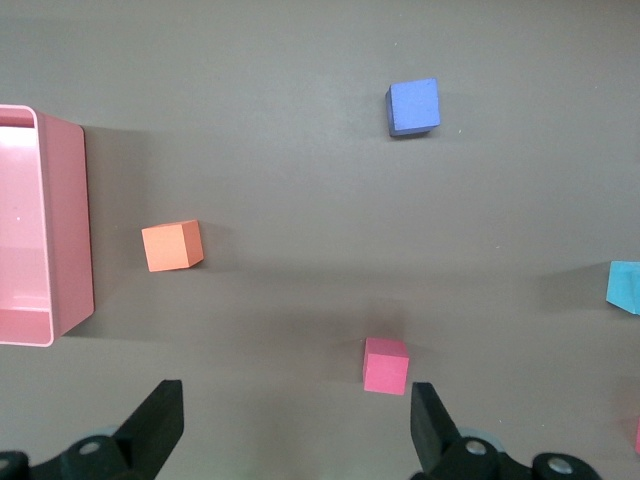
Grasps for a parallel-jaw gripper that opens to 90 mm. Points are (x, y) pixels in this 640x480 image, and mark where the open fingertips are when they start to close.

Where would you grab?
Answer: [[156, 220], [194, 268]]

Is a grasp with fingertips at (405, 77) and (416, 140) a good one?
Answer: Yes

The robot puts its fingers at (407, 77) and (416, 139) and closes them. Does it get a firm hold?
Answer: Yes

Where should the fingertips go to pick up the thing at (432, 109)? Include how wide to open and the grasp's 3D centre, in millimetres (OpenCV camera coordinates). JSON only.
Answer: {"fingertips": [[382, 114], [441, 104]], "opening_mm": 79, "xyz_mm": [120, -182, 523]}

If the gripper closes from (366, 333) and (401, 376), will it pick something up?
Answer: No

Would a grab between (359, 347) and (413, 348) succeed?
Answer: Yes

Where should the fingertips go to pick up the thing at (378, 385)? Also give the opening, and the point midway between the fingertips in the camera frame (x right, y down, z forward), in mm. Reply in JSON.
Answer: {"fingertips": [[357, 361], [410, 367]], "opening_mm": 79, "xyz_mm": [92, 181, 581]}

